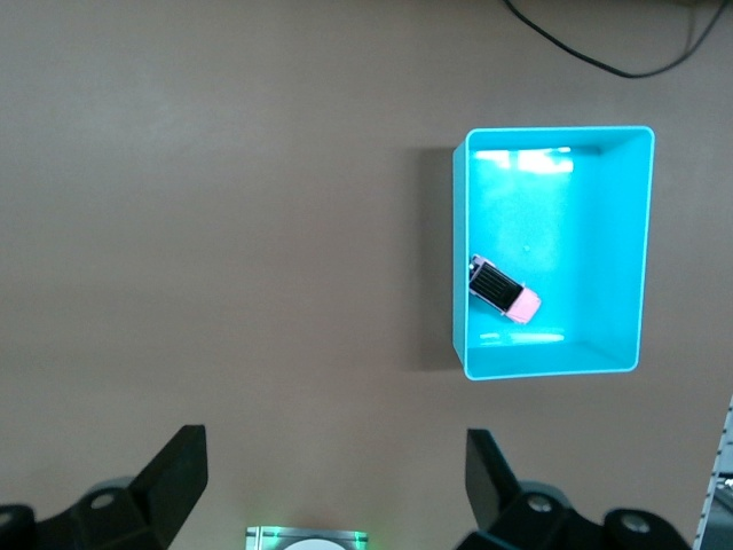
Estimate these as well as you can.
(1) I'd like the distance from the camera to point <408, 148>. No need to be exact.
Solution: about 629 millimeters
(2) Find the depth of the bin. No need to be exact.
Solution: about 609 millimeters
